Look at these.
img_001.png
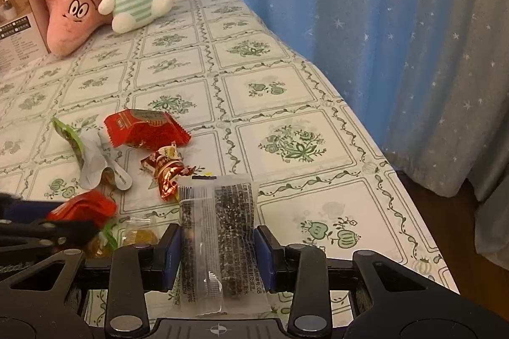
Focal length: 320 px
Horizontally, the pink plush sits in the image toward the left.
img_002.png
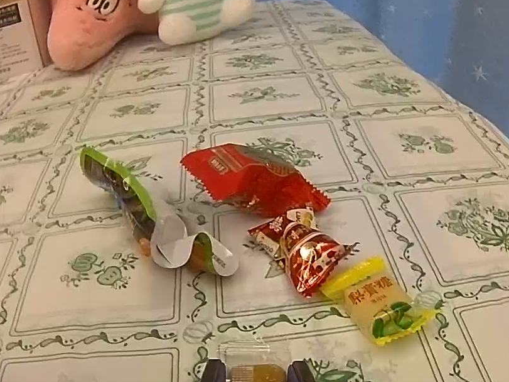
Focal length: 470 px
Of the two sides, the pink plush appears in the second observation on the left.
